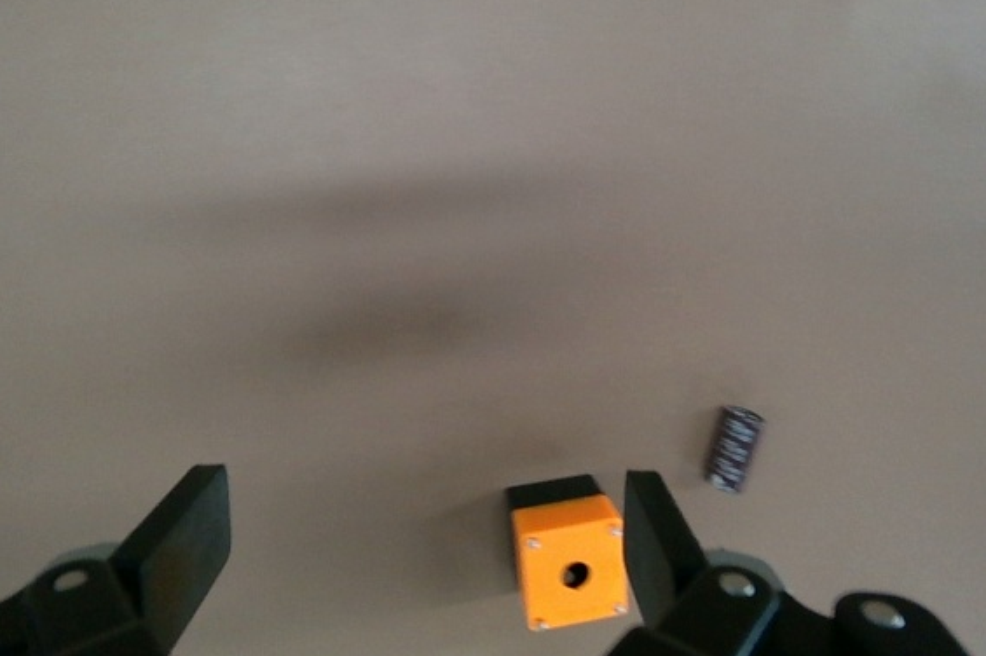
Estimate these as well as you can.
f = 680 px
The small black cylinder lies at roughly 51.9 cm from the camera.
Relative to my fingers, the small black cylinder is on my right.
